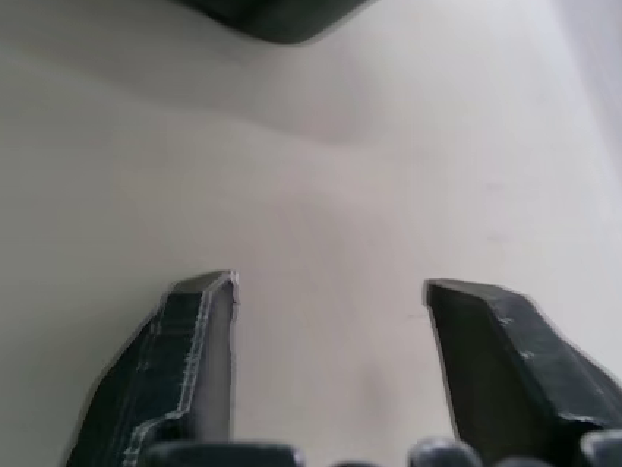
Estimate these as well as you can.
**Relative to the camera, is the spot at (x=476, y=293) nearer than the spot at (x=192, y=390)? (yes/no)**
no

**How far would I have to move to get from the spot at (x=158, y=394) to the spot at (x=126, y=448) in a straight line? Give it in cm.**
0.7 cm

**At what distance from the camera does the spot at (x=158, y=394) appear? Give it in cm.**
6.4 cm

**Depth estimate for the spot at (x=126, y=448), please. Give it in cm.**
5.9 cm

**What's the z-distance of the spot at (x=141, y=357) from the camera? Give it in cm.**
7.0 cm

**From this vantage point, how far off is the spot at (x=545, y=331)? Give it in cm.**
7.7 cm

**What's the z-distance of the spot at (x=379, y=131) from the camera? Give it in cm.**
16.5 cm

